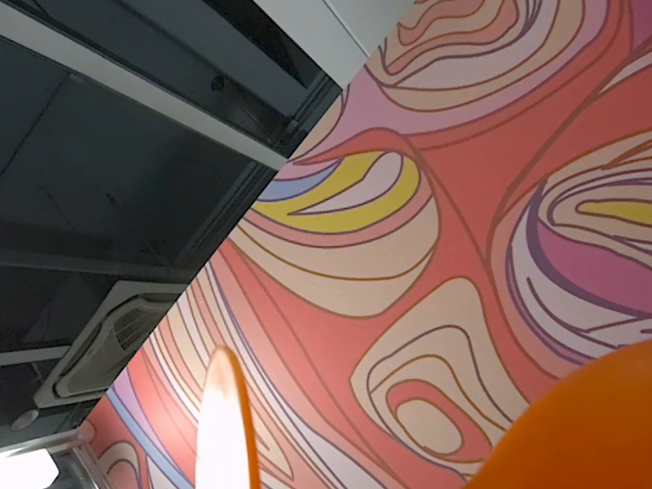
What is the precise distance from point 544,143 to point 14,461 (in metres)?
0.776

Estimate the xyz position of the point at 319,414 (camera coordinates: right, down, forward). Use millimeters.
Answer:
(-14, 208, 820)

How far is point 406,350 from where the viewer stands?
792 mm

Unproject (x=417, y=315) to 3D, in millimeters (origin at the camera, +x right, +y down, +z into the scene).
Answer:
(107, 82, 790)

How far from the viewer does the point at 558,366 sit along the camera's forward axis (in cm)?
73.6

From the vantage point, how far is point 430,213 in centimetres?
79.6

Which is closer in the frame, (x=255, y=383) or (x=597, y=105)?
(x=597, y=105)

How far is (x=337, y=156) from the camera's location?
84.1cm

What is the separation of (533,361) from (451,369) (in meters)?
0.093

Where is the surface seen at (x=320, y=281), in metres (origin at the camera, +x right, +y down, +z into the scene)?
(-0.013, 0.046, 0.834)

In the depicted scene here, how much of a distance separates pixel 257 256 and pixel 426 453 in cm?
32.5

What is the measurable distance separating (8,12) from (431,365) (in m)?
1.435

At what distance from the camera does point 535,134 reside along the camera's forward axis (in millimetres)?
762

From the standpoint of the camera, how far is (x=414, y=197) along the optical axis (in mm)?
803

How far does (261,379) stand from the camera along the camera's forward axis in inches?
33.47

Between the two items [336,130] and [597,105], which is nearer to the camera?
[597,105]

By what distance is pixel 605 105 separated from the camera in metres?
0.742

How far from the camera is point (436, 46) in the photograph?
0.808 meters

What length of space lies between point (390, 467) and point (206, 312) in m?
0.319

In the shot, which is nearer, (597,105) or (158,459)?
(597,105)

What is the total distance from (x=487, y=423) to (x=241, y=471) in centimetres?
68.8
